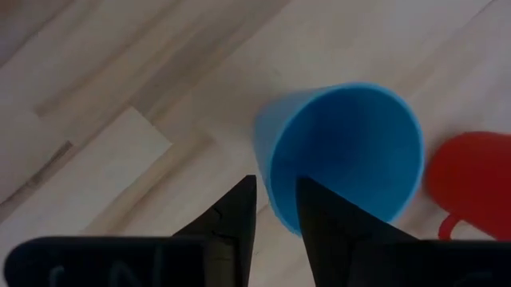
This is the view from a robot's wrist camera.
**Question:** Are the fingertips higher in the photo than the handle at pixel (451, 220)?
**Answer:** yes

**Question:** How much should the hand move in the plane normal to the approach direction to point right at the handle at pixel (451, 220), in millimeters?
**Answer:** 173 mm right, then 93 mm down

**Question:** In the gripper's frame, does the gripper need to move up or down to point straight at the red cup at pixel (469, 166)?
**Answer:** down

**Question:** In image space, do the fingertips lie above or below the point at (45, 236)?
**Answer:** above

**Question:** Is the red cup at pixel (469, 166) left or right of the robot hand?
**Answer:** right

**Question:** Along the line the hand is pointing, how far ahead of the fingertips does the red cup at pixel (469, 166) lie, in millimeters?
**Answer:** 92 mm

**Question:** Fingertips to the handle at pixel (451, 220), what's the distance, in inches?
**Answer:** 8.8 in

